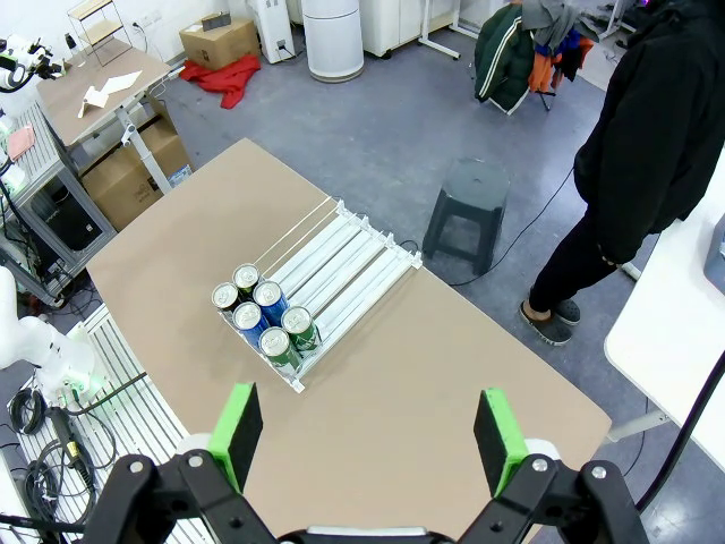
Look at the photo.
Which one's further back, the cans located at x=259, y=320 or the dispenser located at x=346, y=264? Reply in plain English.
The dispenser.

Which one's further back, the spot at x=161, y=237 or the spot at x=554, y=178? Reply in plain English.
The spot at x=554, y=178.

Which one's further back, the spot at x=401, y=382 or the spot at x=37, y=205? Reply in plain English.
The spot at x=37, y=205.

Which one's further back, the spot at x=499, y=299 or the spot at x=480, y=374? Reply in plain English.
The spot at x=499, y=299.

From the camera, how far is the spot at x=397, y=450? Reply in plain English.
Estimated at 69.7 centimeters.

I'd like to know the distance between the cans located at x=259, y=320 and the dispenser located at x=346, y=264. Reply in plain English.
About 26.2 centimeters.

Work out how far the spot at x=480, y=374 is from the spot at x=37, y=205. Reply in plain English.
245.3 centimeters or so.

